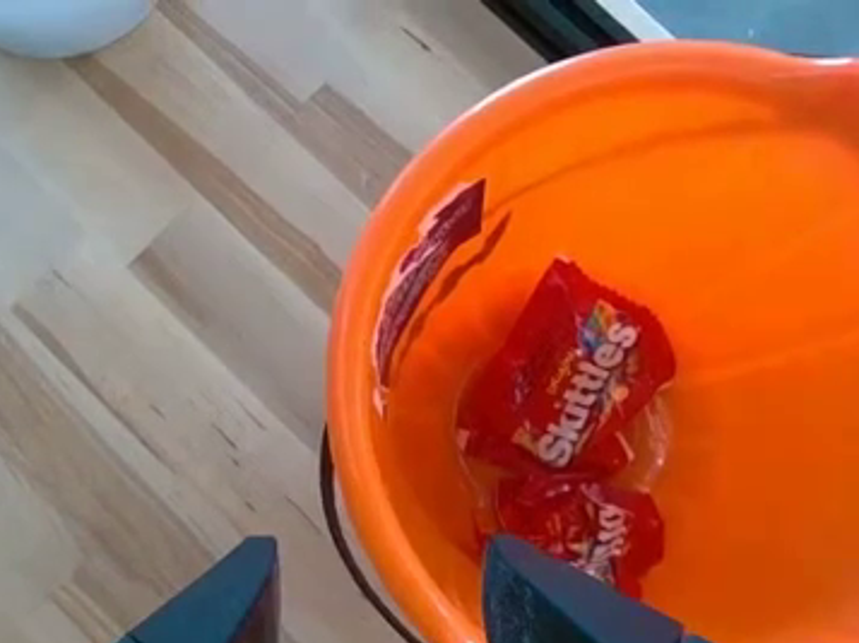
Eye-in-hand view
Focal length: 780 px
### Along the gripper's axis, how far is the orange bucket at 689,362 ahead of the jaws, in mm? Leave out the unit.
186

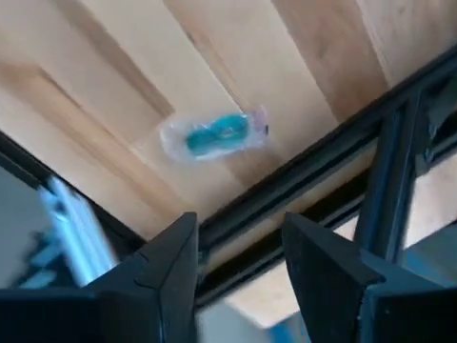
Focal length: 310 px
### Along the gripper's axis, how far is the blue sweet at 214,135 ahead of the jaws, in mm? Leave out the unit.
118

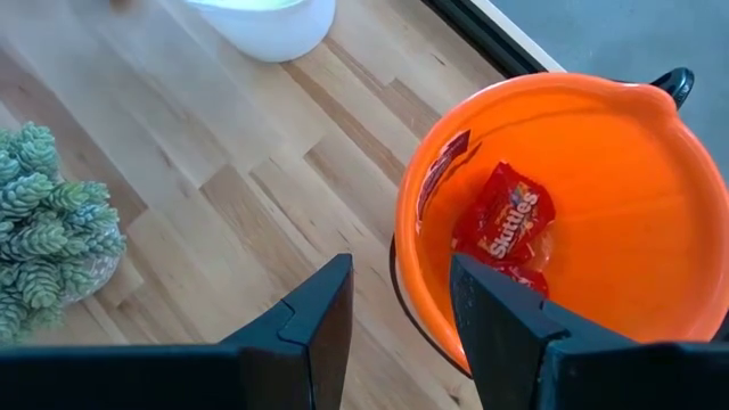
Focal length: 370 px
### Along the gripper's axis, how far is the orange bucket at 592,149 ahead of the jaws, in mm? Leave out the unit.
130

